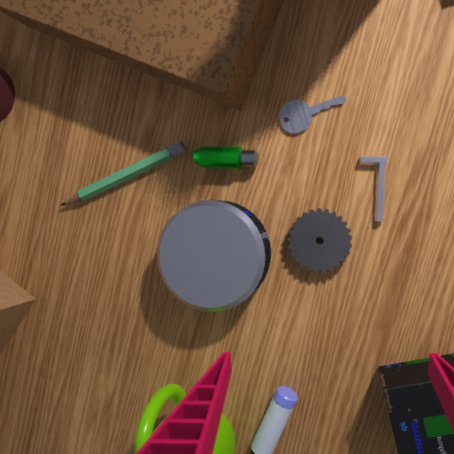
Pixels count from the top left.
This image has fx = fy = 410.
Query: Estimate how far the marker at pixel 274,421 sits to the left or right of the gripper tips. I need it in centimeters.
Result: Just about 3.1 centimeters to the left.
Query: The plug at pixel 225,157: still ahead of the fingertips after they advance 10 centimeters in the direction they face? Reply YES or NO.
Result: YES
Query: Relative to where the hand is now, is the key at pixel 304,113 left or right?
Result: Hmm, left.
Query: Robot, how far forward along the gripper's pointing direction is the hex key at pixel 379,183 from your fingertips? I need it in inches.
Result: 6.2 inches more.
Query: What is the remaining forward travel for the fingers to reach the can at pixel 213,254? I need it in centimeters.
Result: 12.8 centimeters or so.
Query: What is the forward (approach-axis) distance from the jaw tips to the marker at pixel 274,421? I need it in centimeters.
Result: 10.7 centimeters more.
